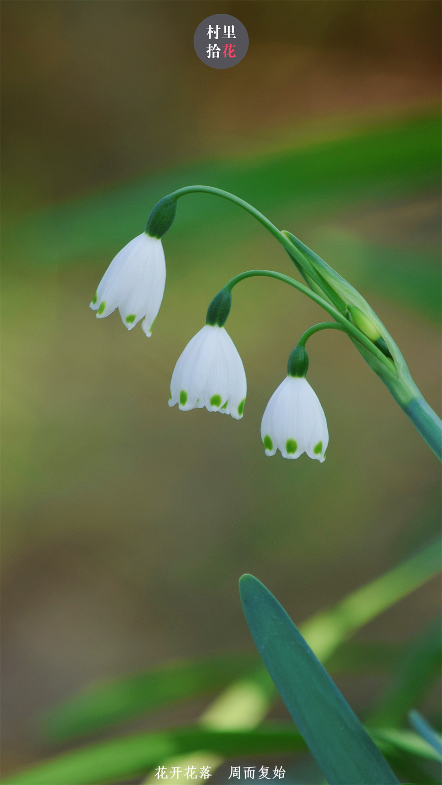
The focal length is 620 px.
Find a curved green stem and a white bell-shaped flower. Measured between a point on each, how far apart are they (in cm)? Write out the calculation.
Curved green stem: pixel (322, 305), depth ~ 11.1 cm
White bell-shaped flower: pixel (133, 283), depth ~ 11.9 cm
Offset across the image ~ 3.5 cm
Depth offset = 11.9 - 11.1 = 0.8 cm
Distance = sqrt(offset across the image**2 + depth offset**2) = sqrt(3.5**2 + 0.8**2) = 3.6 cm
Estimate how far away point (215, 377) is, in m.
0.119
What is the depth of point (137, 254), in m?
0.118
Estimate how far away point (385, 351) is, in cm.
11.5
